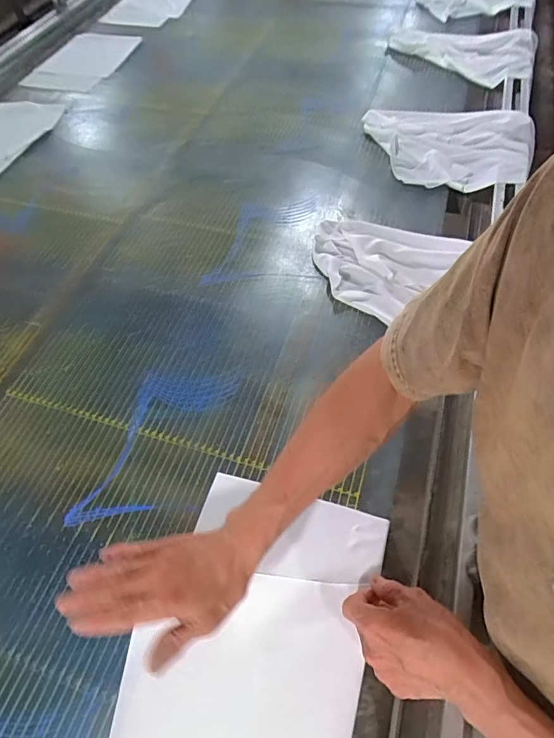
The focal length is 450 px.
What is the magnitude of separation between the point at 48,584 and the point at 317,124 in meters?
0.998

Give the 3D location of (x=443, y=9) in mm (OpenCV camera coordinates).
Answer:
(448, -969, 1209)

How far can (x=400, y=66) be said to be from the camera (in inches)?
43.41

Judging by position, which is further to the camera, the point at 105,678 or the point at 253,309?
the point at 253,309

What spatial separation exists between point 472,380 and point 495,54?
41.91 inches

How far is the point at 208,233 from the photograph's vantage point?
80.9 cm

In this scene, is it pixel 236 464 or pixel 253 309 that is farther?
pixel 253 309

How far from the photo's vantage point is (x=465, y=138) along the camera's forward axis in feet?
2.895

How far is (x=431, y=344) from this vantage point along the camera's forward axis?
1.159 ft

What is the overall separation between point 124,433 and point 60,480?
9.2 cm

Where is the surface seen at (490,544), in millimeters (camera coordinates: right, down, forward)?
(188, 154, 395)

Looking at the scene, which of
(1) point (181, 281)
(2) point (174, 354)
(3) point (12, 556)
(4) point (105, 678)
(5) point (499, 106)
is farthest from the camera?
(5) point (499, 106)

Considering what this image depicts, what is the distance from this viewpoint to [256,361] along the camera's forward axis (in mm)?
648

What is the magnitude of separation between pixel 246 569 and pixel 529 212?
35.4cm

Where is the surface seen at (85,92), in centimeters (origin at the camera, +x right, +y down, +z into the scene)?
(-46.9, -67.5, 109.7)

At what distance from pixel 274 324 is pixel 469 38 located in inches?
37.93

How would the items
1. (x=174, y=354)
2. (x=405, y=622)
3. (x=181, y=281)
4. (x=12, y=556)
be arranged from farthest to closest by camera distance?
(x=181, y=281) > (x=174, y=354) > (x=12, y=556) > (x=405, y=622)

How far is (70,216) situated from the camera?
830 mm

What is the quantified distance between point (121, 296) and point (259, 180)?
395 millimetres

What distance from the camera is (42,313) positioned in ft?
2.293

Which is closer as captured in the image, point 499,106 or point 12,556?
point 12,556

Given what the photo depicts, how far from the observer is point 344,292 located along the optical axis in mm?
694

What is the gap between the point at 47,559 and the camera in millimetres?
504
